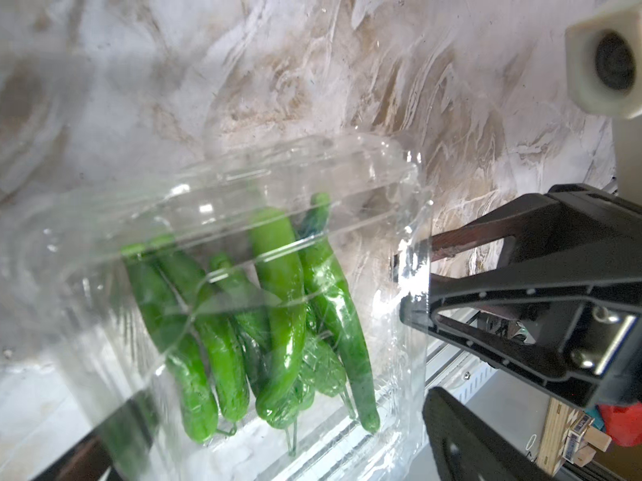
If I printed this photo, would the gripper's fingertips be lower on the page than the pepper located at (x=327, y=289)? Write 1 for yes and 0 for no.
1.
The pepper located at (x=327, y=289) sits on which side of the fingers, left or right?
For the pepper located at (x=327, y=289), it's right.
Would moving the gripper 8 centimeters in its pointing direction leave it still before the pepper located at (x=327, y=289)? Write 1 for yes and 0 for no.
0
